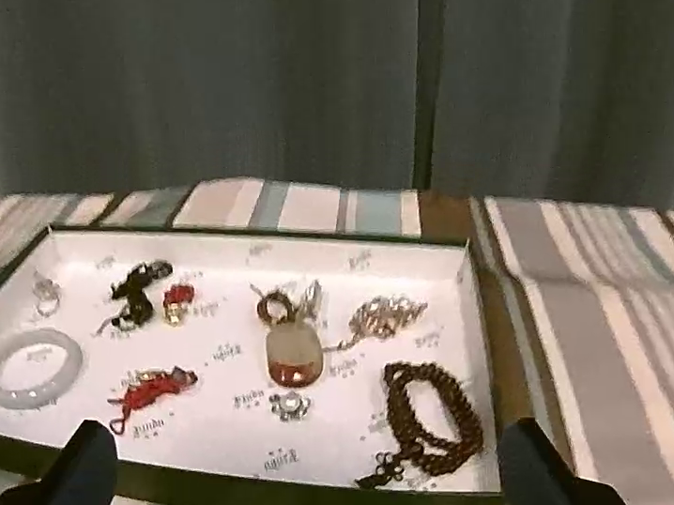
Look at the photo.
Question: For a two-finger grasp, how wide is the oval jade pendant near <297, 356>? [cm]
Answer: about 3.4 centimetres

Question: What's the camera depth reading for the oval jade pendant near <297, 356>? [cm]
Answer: about 33.6 centimetres

